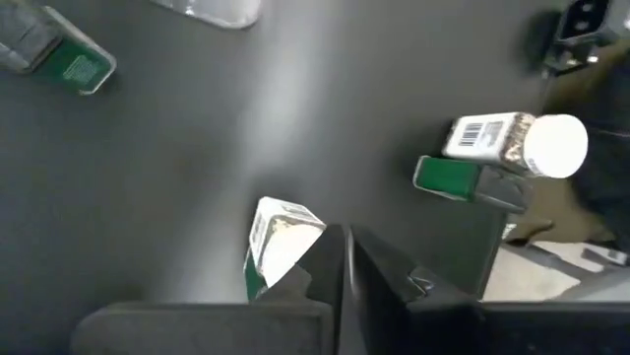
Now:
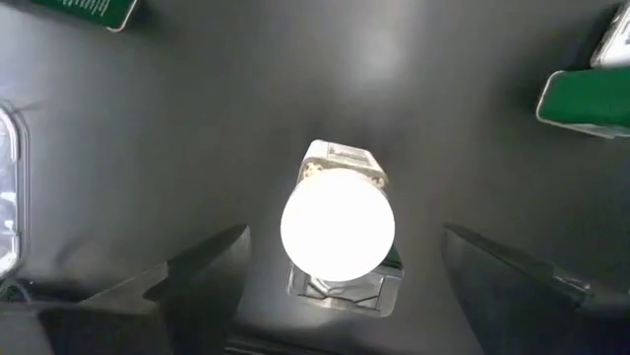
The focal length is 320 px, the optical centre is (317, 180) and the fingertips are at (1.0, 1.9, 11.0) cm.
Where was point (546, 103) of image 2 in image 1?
[419, 176]
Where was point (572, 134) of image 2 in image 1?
[434, 196]
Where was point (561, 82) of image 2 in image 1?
[427, 163]
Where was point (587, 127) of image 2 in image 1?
[442, 193]
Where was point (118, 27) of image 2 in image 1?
[92, 89]
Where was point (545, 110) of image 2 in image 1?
[419, 181]
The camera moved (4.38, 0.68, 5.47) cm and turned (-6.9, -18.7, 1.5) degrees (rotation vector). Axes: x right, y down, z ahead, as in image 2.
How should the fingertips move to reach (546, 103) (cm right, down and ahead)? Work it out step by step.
In image 1: (419, 176)
Lens distortion: small
With the camera's turn undone = (419, 176) rotated by (6.9, 18.7, -1.5) degrees = (554, 128)
Shift in y = 128 - 103 = 25 px
Pixels from centre = 128 - 180 = -52 px
Depth = (focal length · move down - pixels from centre · move ahead) / shift = (320 · 0.68 - (-52) · 5.47) / 25 = (217.6 - (-284.44)) / 25 = 502.04 / 25 = 20.1 cm
Right of the camera ≈ 14.6 cm
Down from the camera ≈ -4.9 cm
Offset = (right, down, depth) - fingertips = (14.6, -4.9, 20.1) - (1.0, 1.9, 11.0) = (13.6, -6.8, 9.1) cm
Would the fingertips close on that exact spot? no
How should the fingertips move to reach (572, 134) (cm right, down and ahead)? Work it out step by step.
In image 1: (434, 196)
Lens distortion: small
With the camera's turn undone = (434, 196) rotated by (6.9, 18.7, -1.5) degrees = (575, 151)
Shift in y = 151 - 134 = 17 px
Pixels from centre = 151 - 180 = -29 px
Depth = (focal length · move down - pixels from centre · move ahead) / shift = (320 · 0.68 - (-29) · 5.47) / 17 = (217.6 - (-158.63)) / 17 = 376.23 / 17 = 22.1 cm
Right of the camera ≈ 17.8 cm
Down from the camera ≈ -3.2 cm
Offset = (right, down, depth) - fingertips = (17.8, -3.2, 22.1) - (1.0, 1.9, 11.0) = (16.8, -5.1, 11.1) cm
Would the fingertips close on that exact spot? no
